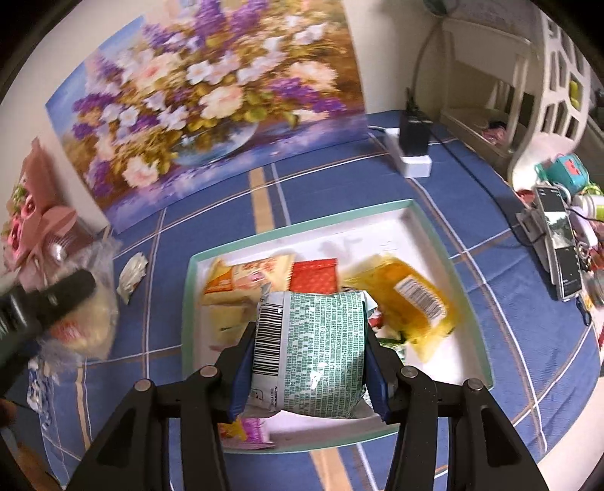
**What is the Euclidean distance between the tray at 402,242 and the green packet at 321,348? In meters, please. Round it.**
Approximately 0.21m

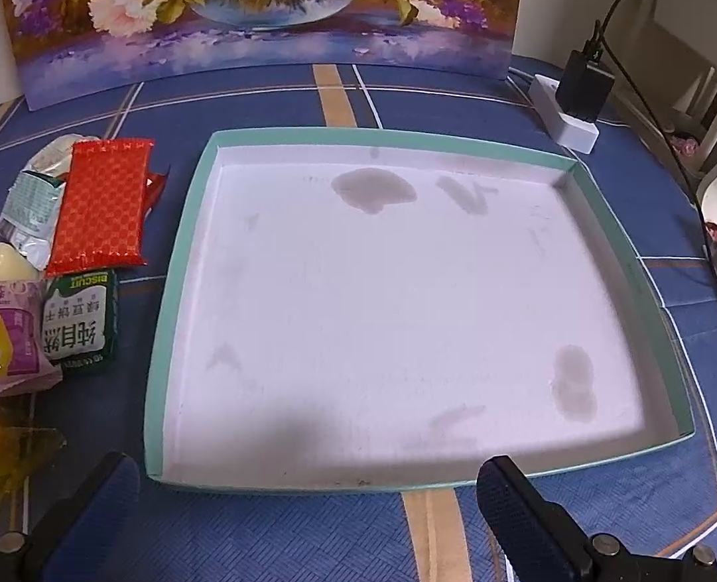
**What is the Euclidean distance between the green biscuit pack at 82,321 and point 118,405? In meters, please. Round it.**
Approximately 0.05m

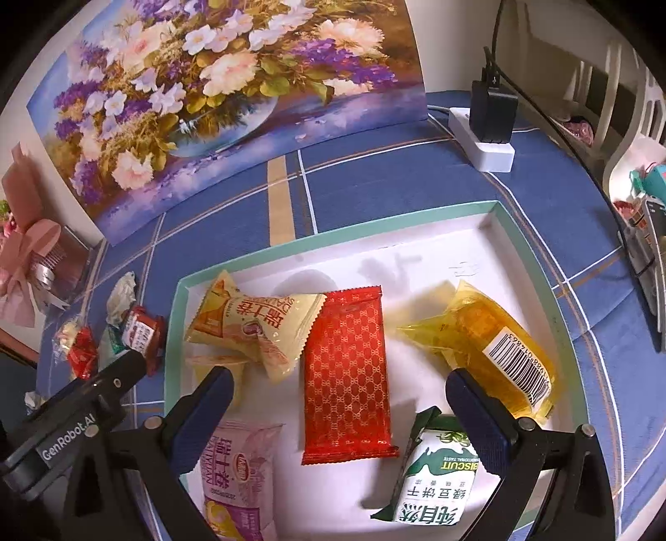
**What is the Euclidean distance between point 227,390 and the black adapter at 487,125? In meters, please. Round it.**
Approximately 0.31m

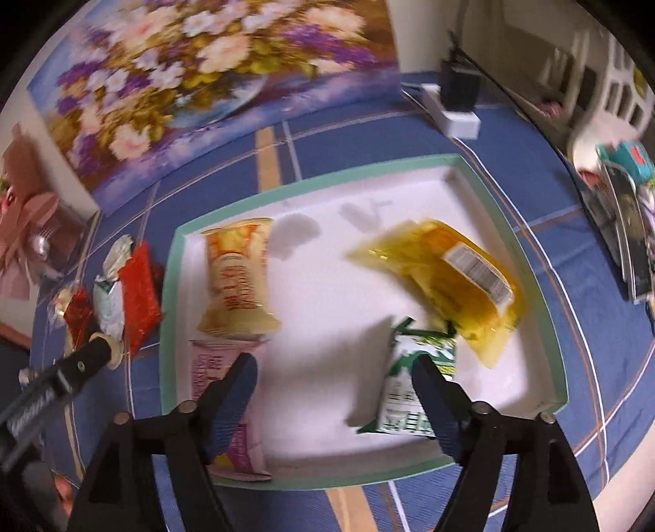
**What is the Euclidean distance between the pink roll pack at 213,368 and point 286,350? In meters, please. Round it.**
Approximately 0.06m

